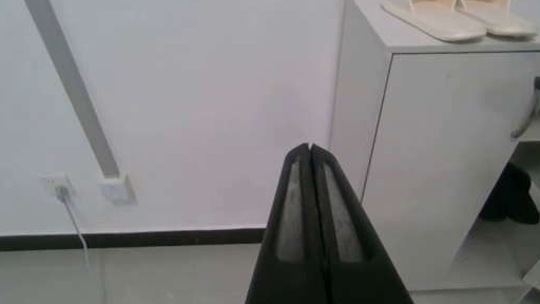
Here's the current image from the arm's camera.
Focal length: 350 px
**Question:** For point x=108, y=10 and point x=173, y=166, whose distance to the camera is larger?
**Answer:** point x=173, y=166

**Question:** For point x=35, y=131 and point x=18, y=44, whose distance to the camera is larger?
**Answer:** point x=35, y=131

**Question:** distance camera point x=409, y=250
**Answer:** roughly 0.600 m

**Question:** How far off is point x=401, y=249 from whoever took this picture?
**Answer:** roughly 0.595 m

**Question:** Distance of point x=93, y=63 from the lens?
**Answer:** roughly 0.613 m

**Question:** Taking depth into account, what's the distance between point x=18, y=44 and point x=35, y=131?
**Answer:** roughly 0.175 m

